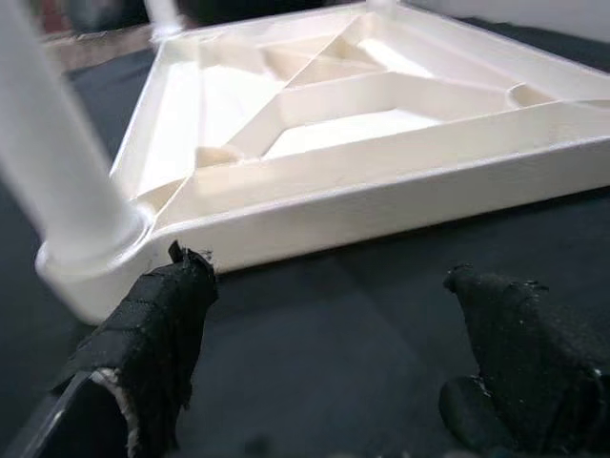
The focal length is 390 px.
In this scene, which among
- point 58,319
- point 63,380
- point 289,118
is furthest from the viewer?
point 289,118

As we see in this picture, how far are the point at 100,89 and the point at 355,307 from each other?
0.460 meters

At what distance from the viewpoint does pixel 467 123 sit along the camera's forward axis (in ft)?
0.720

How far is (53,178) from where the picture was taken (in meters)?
0.143

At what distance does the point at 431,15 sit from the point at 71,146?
15.88 inches

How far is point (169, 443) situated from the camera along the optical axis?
73mm

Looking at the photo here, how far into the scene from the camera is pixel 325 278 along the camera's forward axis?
18.8 centimetres

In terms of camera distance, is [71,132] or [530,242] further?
[530,242]

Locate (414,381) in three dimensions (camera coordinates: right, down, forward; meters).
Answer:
(0.038, 0.057, 0.144)

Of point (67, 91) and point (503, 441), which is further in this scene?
point (67, 91)

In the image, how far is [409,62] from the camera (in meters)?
0.408

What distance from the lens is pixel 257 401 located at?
14.6cm

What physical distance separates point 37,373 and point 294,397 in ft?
0.372

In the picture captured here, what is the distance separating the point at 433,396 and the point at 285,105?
0.787ft

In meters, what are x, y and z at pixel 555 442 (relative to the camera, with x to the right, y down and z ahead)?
(0.041, 0.036, 0.065)

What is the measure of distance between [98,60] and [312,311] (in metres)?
0.915

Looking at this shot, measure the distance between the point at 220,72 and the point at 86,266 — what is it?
1.068 feet

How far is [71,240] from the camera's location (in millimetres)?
157

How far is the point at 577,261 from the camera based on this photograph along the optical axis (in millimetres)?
177

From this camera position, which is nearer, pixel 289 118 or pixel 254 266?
pixel 254 266

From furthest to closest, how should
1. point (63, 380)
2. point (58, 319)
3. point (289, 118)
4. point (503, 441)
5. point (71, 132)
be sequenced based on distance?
1. point (289, 118)
2. point (58, 319)
3. point (71, 132)
4. point (503, 441)
5. point (63, 380)

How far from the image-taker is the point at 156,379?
0.220 feet

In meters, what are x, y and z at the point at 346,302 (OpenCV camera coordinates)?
(0.016, 0.034, 0.175)
